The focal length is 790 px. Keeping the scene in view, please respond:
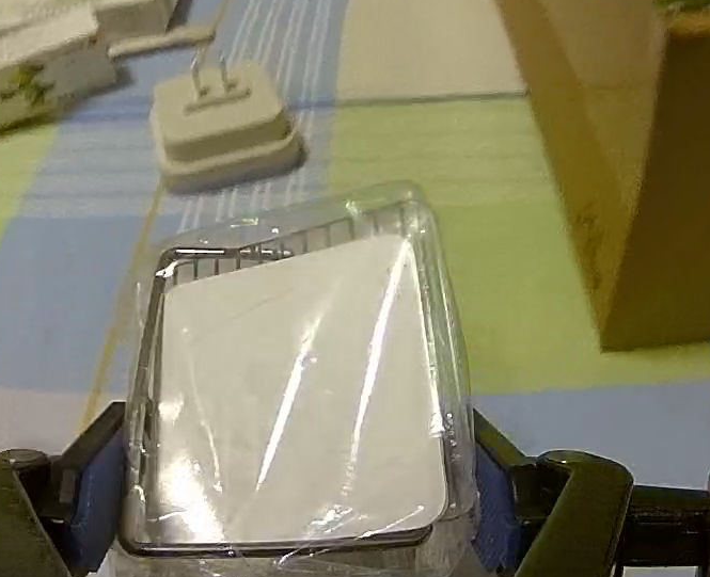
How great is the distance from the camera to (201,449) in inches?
4.97

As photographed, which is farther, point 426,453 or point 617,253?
point 617,253

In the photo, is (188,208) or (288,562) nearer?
(288,562)

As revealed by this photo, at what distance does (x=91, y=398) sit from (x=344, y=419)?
6.92 inches

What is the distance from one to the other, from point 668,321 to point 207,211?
0.193 metres

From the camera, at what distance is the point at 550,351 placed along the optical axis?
278 mm

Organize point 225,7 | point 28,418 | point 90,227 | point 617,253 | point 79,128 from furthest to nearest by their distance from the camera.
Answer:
point 225,7, point 79,128, point 90,227, point 28,418, point 617,253

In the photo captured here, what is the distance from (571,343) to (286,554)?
185mm

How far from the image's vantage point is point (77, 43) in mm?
377

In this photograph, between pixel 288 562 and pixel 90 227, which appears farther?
pixel 90 227

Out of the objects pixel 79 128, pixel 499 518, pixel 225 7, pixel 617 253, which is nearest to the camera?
pixel 499 518

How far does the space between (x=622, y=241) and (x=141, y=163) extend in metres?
0.226

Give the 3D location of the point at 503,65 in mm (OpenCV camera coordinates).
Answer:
(78, -113, 398)

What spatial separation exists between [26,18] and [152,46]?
0.079 m

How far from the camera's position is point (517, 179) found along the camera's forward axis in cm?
34.1

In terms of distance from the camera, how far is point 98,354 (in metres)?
0.288

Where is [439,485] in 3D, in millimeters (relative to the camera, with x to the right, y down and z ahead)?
(13, 30, 119)

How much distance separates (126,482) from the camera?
124mm

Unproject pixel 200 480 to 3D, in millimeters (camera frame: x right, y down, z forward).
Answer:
(-24, 31, 124)

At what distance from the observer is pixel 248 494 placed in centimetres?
12.2

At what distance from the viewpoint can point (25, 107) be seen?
0.389 m

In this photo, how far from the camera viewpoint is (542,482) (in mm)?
102

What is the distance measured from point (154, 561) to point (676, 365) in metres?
0.208
